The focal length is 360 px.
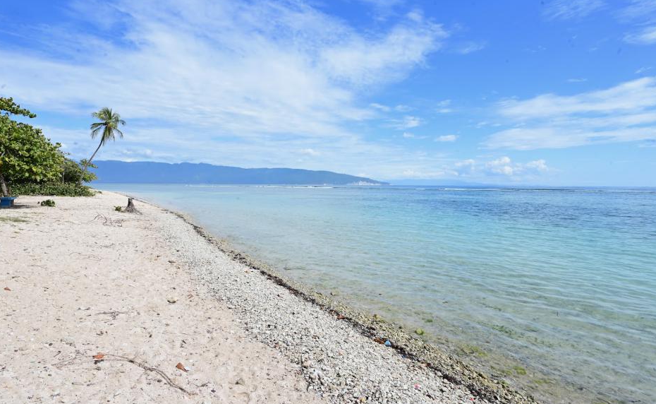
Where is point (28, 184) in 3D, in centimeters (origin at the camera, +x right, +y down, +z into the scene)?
(-3148, -175, 3466)

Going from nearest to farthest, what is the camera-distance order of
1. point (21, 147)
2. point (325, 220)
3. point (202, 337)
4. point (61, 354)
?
point (61, 354) → point (202, 337) → point (21, 147) → point (325, 220)

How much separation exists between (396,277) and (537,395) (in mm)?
6723

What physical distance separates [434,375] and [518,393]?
4.19 ft

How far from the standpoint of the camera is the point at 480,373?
699 cm

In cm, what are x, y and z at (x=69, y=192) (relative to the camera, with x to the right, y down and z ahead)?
(-2828, -98, 3658)

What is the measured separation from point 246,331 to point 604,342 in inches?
310

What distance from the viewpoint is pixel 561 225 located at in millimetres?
33421

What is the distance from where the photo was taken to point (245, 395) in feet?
16.5

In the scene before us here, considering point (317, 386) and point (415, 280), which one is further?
point (415, 280)

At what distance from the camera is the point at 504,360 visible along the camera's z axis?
25.1ft

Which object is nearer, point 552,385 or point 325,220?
point 552,385

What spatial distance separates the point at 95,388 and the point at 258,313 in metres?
4.09

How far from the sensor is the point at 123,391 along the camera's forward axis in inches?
178

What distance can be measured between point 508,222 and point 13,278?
1398 inches

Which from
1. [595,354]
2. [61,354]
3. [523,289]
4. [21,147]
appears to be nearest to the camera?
[61,354]

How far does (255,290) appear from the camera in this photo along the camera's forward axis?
33.3 feet

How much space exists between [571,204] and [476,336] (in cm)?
6986

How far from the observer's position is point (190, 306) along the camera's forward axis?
8.23m

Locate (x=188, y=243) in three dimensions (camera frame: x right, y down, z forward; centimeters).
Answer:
(-664, 196, 1651)

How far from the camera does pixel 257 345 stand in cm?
675

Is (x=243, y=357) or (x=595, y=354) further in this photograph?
(x=595, y=354)

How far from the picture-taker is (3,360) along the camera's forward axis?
465cm
